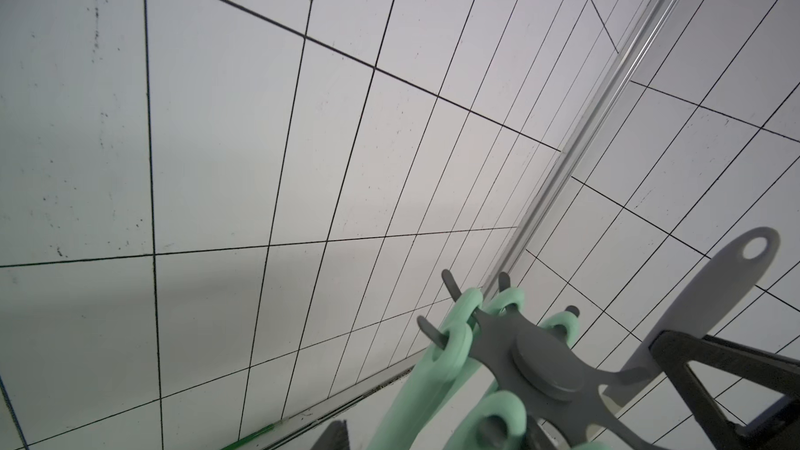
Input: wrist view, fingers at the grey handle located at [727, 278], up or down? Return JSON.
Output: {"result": "up"}
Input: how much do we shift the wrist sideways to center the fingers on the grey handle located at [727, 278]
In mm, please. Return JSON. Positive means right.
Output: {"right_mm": 152}
